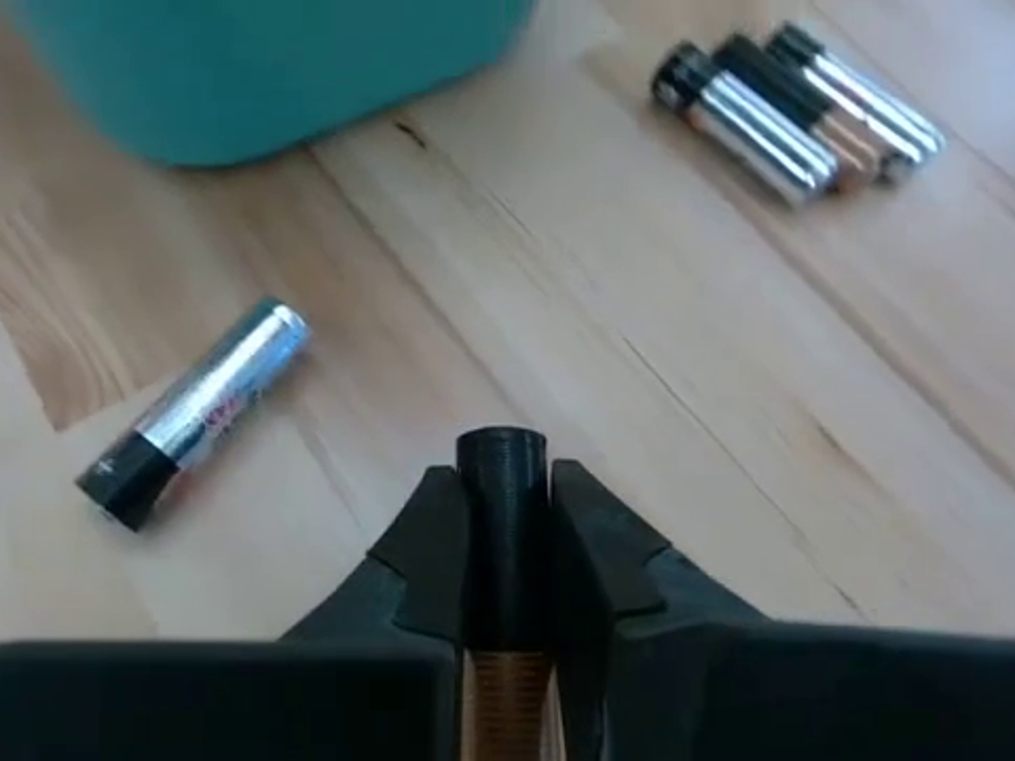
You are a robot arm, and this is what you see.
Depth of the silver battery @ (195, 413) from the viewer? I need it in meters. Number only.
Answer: 0.13
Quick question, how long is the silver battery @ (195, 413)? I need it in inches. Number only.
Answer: 2
